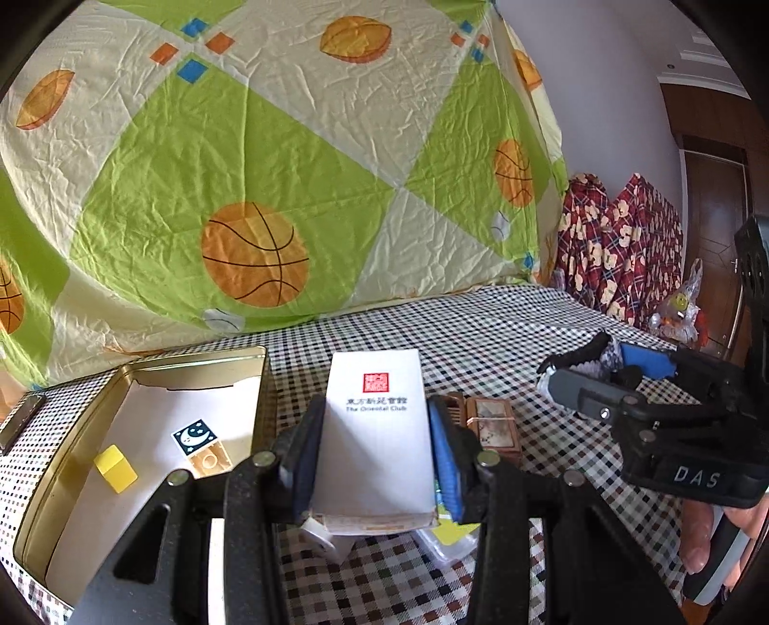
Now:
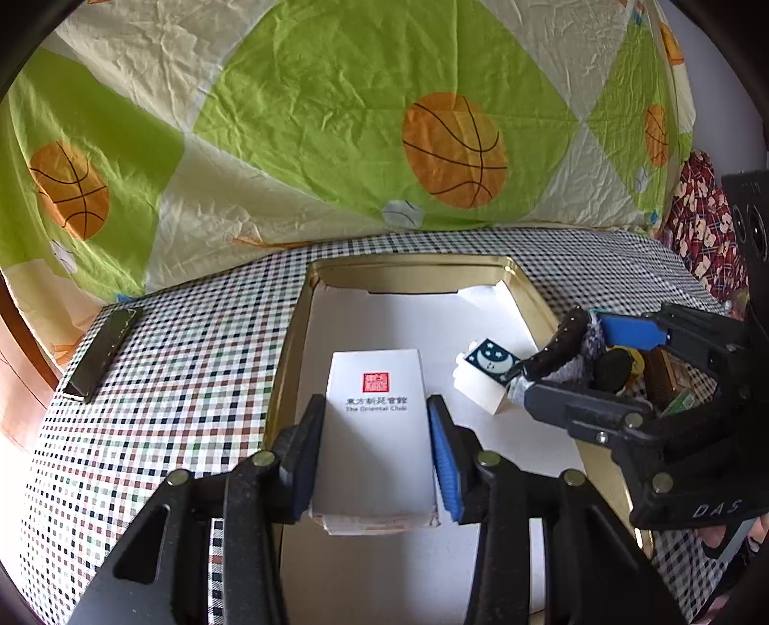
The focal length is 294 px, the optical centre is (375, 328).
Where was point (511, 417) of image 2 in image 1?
hidden
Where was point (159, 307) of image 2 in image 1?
[56, 397]
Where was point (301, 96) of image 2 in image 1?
[127, 230]
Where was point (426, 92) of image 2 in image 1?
[218, 207]
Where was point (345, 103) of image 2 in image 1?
[157, 231]
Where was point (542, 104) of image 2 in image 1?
[341, 184]
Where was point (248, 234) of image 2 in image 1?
[111, 344]
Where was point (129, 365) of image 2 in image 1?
[30, 434]
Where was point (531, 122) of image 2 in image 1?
[329, 206]
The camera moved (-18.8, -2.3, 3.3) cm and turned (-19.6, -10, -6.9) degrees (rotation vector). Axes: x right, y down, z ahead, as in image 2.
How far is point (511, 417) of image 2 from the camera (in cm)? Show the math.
Same point in image 1: hidden, so can't triangulate
Depth ≈ 18.3 cm
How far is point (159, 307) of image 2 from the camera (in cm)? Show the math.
Same point in image 1: (56, 397)
Lens distortion: too large to triangulate
Depth ≈ 31.2 cm
